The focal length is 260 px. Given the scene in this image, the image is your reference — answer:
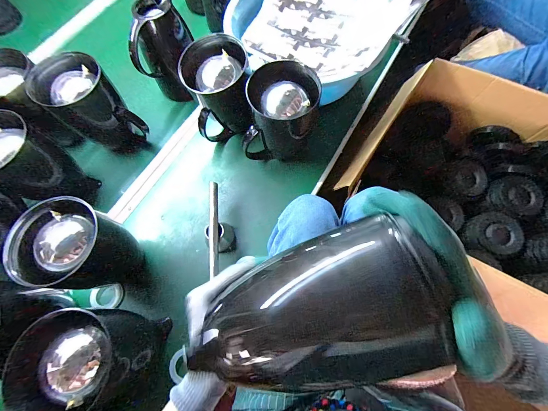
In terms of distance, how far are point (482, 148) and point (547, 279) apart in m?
0.38

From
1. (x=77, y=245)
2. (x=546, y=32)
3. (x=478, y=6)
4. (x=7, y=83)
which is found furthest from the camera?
(x=478, y=6)

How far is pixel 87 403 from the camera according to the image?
1.081ft

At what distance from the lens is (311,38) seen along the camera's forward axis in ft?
2.09

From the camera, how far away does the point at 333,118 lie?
2.191 ft

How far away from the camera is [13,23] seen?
0.81 metres

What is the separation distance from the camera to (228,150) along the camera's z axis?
2.056 ft

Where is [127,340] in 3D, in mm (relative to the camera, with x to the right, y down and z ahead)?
(-220, 203, 390)

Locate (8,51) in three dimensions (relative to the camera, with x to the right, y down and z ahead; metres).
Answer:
(-0.525, -0.305, 0.515)

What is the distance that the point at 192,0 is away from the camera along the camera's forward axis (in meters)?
0.81

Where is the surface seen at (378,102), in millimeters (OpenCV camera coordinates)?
(416, -408, 1031)

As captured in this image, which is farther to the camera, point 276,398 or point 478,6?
point 478,6

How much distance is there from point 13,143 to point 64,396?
469mm

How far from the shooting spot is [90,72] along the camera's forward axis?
516mm

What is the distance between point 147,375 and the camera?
1.394 ft

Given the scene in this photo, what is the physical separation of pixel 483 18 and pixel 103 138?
1300 mm

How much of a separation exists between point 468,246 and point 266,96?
687mm

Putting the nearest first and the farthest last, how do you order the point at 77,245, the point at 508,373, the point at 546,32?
the point at 508,373
the point at 77,245
the point at 546,32

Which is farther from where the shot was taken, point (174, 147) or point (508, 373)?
point (174, 147)

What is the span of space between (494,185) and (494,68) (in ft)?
1.05

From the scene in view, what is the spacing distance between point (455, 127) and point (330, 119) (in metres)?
0.41

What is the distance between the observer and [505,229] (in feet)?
2.30

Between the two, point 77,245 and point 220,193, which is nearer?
point 77,245
